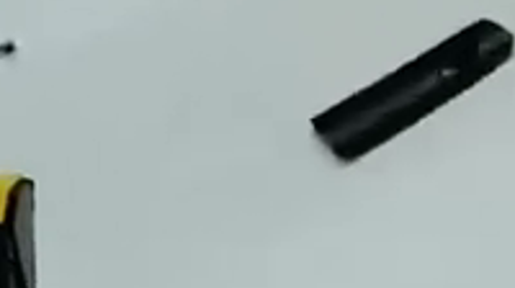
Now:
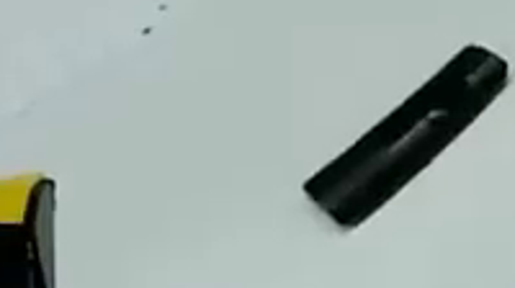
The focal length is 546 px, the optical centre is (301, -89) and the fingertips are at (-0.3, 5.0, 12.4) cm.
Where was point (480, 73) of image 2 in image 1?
[490, 42]
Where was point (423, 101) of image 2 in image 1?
[435, 59]
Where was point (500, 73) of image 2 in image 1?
[508, 44]
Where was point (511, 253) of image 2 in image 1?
[513, 222]
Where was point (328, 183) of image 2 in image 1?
[335, 121]
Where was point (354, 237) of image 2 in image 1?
[355, 171]
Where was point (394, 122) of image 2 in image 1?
[405, 74]
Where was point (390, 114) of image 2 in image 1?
[402, 66]
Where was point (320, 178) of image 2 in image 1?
[328, 115]
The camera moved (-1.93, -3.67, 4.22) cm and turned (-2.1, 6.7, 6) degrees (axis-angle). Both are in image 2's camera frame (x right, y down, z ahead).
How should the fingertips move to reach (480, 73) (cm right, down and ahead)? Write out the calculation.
Same point in image 1: (490, 42)
Lens distortion: noticeable, but triangulation still works here
With the camera's turn undone = (490, 42) rotated by (2.1, -6.7, -6) degrees = (431, 1)
Shift in y = 1 − 73 = -72 px
Pixels from centre = 1 − (-89) = 90 px
Depth = (focal length × move down − pixels from centre × move ahead) / shift = (546 × (-3.67) − 90 × 4.22) / (-72) = (-2003.82 − 379.8) / (-72) = -2383.62 / (-72) = 33.1 cm
Right of the camera ≈ 11.6 cm
Down from the camera ≈ 10.5 cm
From the fingertips = (right, down, depth) − fingertips = (11.6, 10.5, 33.1) − (-0.3, 5.0, 12.4) = (11.9, 5.5, 20.7) cm
Between the fingers? no
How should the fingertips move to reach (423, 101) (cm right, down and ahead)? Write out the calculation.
Same point in image 1: (435, 59)
Lens distortion: noticeable, but triangulation still works here
With the camera's turn undone = (435, 59) rotated by (2.1, -6.7, -6) degrees = (381, 24)
Shift in y = 24 − 101 = -77 px
Pixels from centre = 24 − (-89) = 113 px
Depth = (focal length × move down − pixels from centre × move ahead) / shift = (546 × (-3.67) − 113 × 4.22) / (-77) = (-2003.82 − 476.86) / (-77) = -2480.68 / (-77) = 32.2 cm
Right of the camera ≈ 7.7 cm
Down from the camera ≈ 11.9 cm
From the fingertips = (right, down, depth) − fingertips = (7.7, 11.9, 32.2) − (-0.3, 5.0, 12.4) = (8.0, 6.9, 19.8) cm
Between the fingers? no
